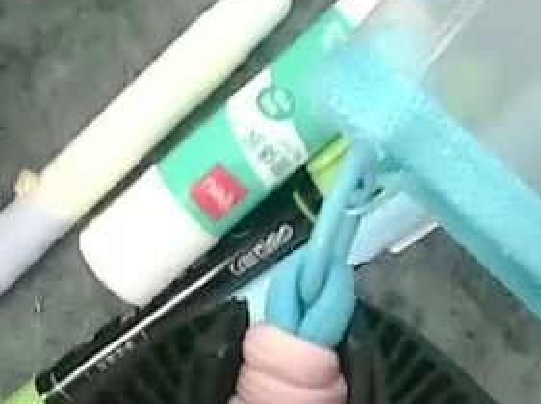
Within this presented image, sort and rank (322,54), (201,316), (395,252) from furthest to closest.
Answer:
(395,252) > (322,54) > (201,316)

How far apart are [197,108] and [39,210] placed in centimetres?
3.7

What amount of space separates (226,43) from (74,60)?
32 mm

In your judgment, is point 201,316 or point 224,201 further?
point 224,201

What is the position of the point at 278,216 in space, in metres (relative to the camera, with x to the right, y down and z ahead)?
(0.002, 0.003, 0.175)

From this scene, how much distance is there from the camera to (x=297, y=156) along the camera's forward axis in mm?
169

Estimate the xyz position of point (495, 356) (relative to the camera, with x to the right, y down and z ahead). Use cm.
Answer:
(5.1, 3.5, 19.3)

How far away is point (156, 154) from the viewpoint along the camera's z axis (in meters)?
0.182

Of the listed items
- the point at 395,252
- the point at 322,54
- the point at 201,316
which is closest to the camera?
the point at 201,316

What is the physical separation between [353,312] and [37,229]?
0.255ft

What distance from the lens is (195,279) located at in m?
0.180

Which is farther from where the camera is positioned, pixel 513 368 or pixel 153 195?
pixel 513 368

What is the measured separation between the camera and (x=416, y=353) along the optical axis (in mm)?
120

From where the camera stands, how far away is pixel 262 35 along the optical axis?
0.565ft

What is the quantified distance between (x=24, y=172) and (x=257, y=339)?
2.95 inches

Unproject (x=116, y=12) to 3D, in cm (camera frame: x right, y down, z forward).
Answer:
(-3.1, -3.8, 17.6)

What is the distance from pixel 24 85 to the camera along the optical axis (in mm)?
180

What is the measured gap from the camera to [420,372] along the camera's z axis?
0.383ft

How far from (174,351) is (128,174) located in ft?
0.234

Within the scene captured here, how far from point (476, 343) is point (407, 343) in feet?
0.253

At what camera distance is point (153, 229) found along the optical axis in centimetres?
16.9

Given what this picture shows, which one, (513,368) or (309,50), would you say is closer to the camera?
(309,50)

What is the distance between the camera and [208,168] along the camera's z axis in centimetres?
16.7
